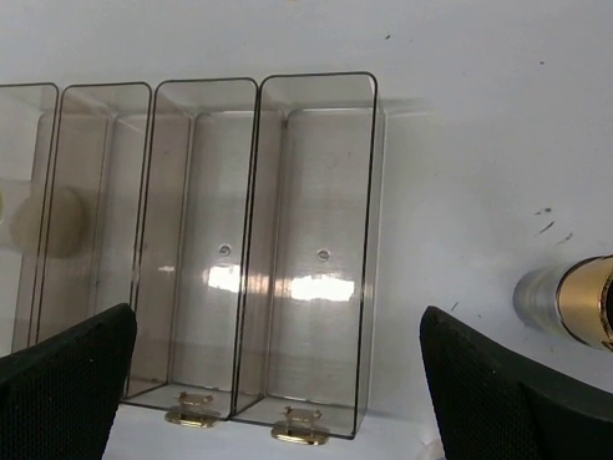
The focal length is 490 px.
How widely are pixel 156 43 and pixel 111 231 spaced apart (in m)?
0.166

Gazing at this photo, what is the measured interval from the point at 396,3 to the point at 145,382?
354mm

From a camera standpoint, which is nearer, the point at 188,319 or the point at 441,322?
the point at 441,322

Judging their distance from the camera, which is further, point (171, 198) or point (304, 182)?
point (171, 198)

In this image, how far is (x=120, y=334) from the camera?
13.4 cm

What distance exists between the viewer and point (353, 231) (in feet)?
1.191

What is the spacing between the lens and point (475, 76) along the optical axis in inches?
14.03

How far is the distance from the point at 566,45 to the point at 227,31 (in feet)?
0.836

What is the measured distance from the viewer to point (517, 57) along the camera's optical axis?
35.1 centimetres

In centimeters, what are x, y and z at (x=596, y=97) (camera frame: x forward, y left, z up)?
(33.6, -19.5, 8.9)

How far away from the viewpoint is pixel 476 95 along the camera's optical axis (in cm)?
35.4

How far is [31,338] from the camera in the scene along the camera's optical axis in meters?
0.416

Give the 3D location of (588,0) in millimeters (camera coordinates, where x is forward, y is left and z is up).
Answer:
(345, -194, 157)

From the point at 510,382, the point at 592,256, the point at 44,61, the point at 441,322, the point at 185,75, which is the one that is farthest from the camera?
the point at 44,61

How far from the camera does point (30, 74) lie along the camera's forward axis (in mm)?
452

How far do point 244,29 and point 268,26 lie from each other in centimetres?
2.0

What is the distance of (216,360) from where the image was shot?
0.376 metres

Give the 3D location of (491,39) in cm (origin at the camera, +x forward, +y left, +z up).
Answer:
(35.7, -13.2, 13.6)

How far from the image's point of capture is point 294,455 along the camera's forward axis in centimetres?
35.3

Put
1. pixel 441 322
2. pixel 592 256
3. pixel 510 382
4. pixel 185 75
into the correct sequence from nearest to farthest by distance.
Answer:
pixel 510 382, pixel 441 322, pixel 592 256, pixel 185 75

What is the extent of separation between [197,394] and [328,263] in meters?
0.139

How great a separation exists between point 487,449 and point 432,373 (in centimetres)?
3.9

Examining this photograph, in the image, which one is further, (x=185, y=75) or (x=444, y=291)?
(x=185, y=75)
